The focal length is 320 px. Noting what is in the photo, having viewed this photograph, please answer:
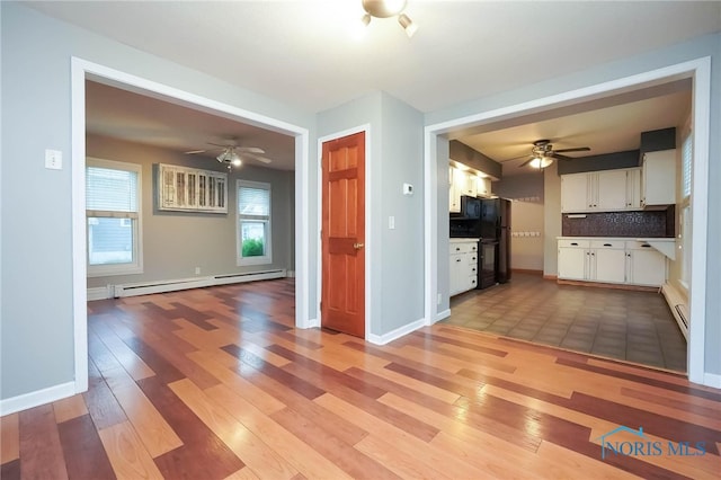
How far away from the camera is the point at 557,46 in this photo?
223 cm

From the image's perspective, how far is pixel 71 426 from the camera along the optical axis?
168 centimetres

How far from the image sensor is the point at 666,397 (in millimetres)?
1966

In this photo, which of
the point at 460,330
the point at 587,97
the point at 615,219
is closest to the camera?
the point at 587,97

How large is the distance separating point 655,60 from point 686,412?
2.36 meters

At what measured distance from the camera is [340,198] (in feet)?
10.8

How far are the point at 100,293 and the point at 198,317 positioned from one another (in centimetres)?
218

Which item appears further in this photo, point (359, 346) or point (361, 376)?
point (359, 346)

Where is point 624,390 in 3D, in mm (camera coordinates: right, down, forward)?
(1718, 978, 2051)

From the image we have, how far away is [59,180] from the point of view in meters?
1.96

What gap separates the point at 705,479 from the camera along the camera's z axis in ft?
4.28

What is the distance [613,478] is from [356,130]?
2.96 m

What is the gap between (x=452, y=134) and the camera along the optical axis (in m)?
3.60

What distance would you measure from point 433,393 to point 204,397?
145 cm

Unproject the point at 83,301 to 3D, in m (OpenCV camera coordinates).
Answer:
(-1.81, 0.40, 2.06)

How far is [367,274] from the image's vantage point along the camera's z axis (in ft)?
10.00

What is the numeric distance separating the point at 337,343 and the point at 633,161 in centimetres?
649

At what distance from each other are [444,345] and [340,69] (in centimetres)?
255

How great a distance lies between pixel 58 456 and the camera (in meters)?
1.45

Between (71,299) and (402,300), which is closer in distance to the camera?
(71,299)

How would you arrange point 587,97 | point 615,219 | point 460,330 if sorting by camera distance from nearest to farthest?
point 587,97, point 460,330, point 615,219

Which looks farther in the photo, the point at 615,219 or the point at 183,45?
the point at 615,219

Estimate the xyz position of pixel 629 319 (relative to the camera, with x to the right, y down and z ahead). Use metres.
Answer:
(3.16, 0.94, 3.71)
